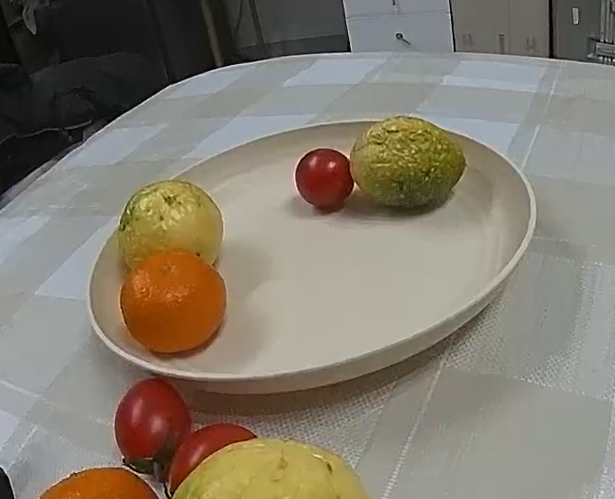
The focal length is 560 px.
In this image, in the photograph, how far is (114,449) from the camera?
190 mm

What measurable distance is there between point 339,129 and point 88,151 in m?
0.288

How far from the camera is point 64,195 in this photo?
42.5 cm

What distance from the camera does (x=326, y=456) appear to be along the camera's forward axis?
120mm

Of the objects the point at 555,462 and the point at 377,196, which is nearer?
the point at 555,462

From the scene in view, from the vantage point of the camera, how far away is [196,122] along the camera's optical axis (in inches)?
19.08

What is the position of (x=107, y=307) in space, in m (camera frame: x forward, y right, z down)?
(0.232, -0.088, 0.021)

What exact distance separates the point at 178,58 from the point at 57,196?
1.873m

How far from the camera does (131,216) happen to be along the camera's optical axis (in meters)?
0.246

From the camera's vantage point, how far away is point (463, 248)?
239 mm

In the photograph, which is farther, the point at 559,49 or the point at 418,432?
the point at 559,49

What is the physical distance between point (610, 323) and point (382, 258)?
10.2cm

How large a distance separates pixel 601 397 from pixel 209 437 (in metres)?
0.128

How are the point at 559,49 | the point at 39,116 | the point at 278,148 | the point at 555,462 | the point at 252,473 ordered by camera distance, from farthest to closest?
the point at 559,49, the point at 39,116, the point at 278,148, the point at 555,462, the point at 252,473

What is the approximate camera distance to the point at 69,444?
0.198 m

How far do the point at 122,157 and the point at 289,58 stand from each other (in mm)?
240

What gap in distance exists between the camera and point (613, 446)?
0.145m

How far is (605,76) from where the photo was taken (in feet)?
1.394

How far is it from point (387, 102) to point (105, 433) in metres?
0.324

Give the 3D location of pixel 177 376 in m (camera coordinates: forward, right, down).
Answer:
(0.177, -0.044, 0.040)

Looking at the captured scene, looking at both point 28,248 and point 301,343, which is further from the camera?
point 28,248

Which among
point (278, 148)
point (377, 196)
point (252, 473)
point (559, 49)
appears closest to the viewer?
point (252, 473)

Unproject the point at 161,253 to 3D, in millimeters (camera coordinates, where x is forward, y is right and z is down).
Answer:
(222, -59, 0)
